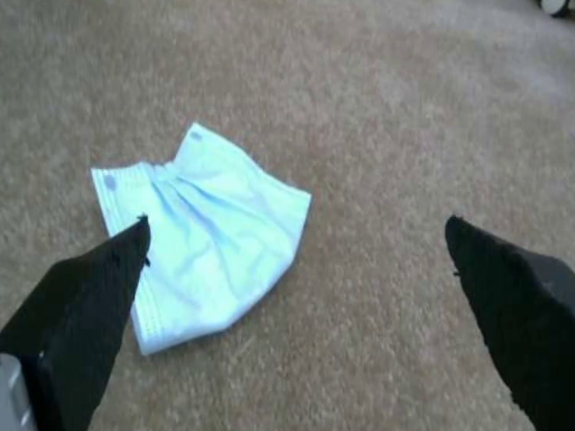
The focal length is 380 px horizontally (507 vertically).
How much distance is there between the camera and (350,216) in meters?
0.288

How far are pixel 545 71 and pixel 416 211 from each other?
0.414 m

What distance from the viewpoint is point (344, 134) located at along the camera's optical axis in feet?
1.125

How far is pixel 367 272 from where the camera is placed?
264 mm

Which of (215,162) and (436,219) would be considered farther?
(436,219)

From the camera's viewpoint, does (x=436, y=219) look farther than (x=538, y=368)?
Yes

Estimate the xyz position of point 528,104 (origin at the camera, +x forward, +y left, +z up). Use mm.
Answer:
(498, -307, 106)

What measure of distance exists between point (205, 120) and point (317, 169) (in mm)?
93

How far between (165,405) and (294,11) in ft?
1.231

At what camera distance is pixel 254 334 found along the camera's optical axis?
21.2 cm

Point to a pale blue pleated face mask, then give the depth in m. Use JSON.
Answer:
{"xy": [203, 236], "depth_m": 0.207}

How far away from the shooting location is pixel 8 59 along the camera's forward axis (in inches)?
10.72

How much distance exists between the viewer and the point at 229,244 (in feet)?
0.698

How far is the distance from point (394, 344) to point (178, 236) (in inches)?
5.58

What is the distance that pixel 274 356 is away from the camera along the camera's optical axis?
0.684 ft

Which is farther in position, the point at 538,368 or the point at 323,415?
the point at 323,415

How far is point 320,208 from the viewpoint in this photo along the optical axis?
0.281m

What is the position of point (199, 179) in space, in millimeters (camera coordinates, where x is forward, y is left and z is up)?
(237, 56, 17)
